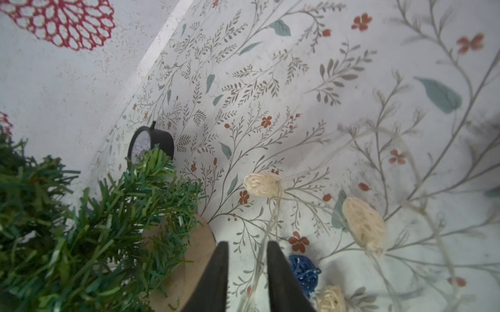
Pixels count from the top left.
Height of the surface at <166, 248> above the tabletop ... 7.7 cm
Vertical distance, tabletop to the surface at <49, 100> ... 12.6 cm
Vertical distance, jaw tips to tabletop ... 9.4 cm
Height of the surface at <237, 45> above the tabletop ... 0.0 cm
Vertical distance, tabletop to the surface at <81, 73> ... 9.5 cm
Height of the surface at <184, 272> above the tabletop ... 4.9 cm
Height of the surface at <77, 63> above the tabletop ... 10.7 cm
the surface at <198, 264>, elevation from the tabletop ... 3.2 cm
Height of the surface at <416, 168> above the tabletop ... 0.0 cm
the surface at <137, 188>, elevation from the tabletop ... 10.9 cm
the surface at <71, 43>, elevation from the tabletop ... 12.6 cm
